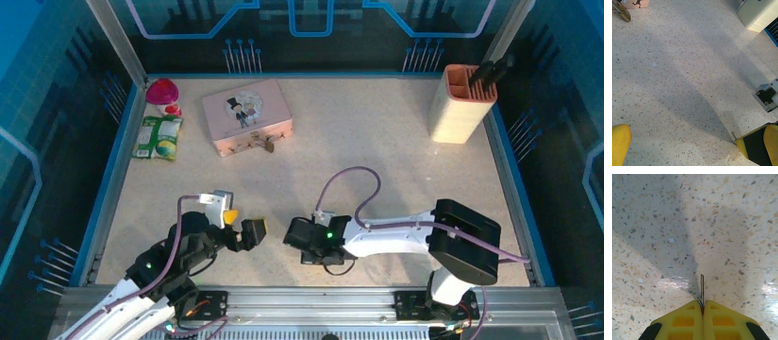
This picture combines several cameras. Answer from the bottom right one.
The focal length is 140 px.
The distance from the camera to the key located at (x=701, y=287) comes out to 9.7 centimeters.
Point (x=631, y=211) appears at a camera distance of 9.7 centimeters.
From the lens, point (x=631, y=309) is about 11.4 centimeters away.
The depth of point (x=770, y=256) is 8.3 centimeters.
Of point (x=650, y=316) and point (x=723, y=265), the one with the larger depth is point (x=650, y=316).
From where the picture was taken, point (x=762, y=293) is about 8.8 centimeters away.
